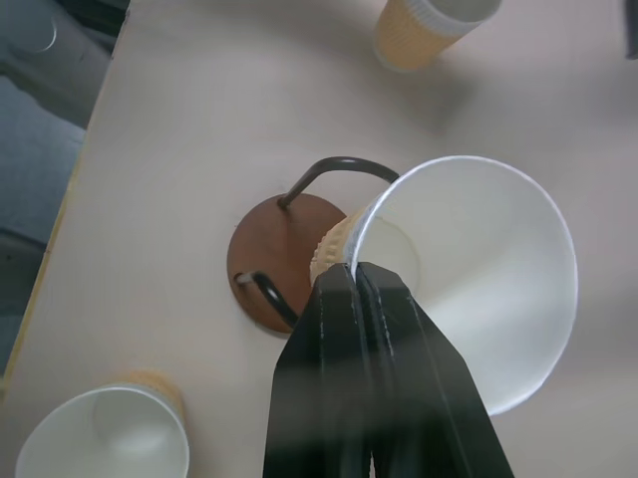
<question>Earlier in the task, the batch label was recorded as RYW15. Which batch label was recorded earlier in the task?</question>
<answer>RYW15</answer>
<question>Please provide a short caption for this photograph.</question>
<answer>Gripper holding a cup above a table</answer>
<question>Estimate, in the real 3D scene, the distance from the spot at pixel (252, 239) to the point at (271, 263). [millimeters] Roughly is fine.</question>
<answer>23</answer>
<question>How far is the spot at pixel (252, 239) from me, looking through this camera, in millimeters? Roughly is fine.</question>
<answer>290</answer>
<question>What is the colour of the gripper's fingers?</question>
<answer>Black</answer>
<question>What's the depth to the spot at pixel (145, 20), in millimeters? Roughly is fine.</question>
<answer>287</answer>
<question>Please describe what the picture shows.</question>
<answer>A black gripper grasps the rim of a cup with a white interior above a round brown base with dark curved prongs, while two other cups stand on a pale tabletop.</answer>
<question>Estimate the camera's range to the point at (271, 263). [millimeters] Roughly is fine.</question>
<answer>293</answer>
